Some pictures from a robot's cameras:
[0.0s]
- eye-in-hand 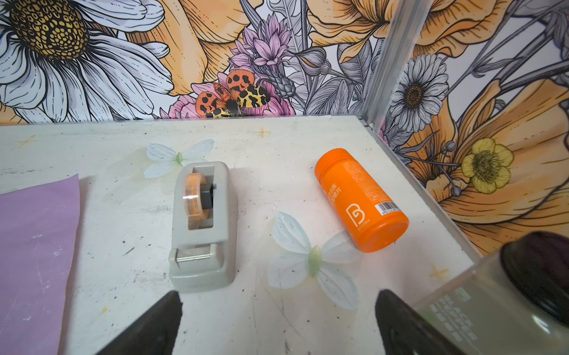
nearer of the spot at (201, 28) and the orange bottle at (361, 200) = orange bottle at (361, 200)
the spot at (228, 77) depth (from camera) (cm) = 38.4
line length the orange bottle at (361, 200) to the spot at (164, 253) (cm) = 20.3
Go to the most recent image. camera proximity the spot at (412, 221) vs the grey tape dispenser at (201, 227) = grey tape dispenser at (201, 227)
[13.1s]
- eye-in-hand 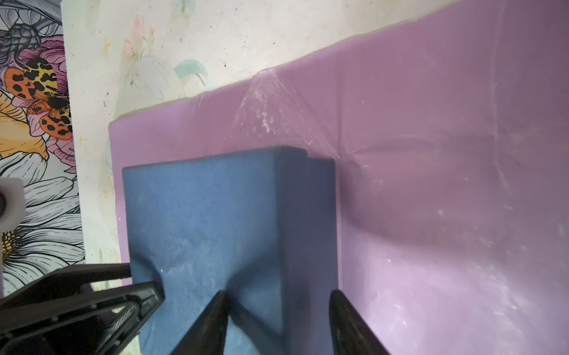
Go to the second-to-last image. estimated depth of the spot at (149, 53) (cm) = 34.2
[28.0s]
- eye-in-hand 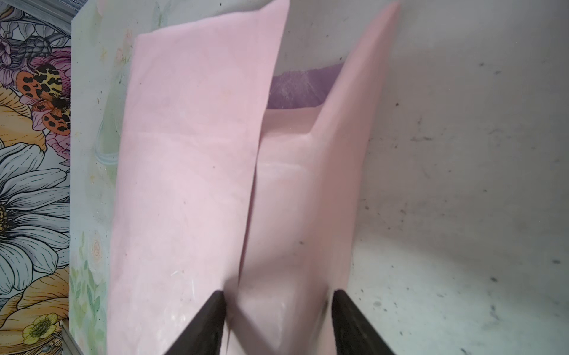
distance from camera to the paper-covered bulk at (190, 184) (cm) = 10.0
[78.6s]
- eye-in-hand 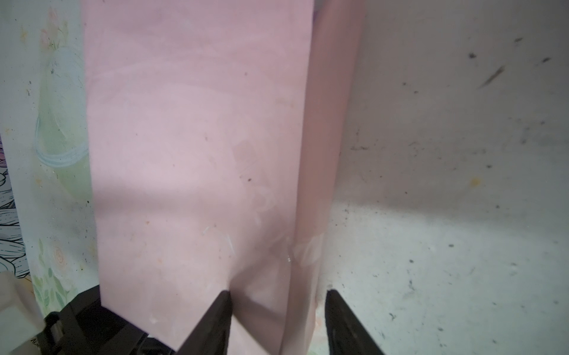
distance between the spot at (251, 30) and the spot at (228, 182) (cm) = 5.3
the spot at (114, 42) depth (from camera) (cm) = 9.8
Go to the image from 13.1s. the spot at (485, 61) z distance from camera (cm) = 9.3
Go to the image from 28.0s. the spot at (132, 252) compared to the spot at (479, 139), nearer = spot at (479, 139)
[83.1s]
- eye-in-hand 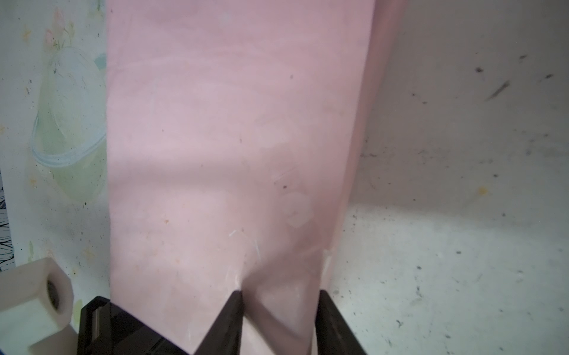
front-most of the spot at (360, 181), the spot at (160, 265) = spot at (160, 265)
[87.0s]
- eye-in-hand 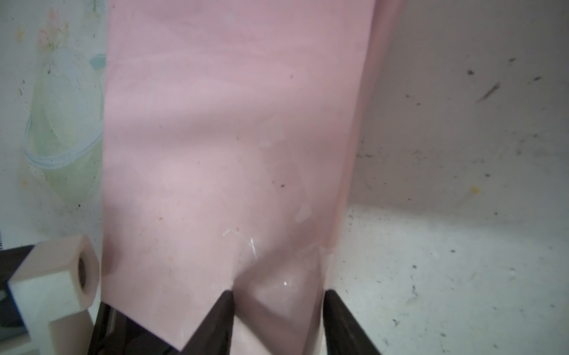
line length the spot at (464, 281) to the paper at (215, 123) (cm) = 16.7
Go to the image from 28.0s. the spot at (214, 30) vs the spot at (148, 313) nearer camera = spot at (214, 30)
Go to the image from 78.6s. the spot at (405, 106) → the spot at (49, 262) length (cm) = 62.5
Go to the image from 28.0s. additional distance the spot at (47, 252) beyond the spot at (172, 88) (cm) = 39.0
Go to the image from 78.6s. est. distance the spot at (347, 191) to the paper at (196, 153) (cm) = 9.9
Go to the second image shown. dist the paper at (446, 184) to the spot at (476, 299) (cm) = 5.7
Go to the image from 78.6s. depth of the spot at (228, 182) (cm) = 8.3
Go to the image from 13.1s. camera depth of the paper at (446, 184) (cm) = 10.5
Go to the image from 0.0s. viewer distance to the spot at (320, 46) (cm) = 37.1
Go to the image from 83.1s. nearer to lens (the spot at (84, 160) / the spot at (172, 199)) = spot at (172, 199)
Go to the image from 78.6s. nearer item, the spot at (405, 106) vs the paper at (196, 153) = paper at (196, 153)
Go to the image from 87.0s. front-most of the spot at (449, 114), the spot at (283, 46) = spot at (283, 46)
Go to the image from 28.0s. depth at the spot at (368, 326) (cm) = 7.0
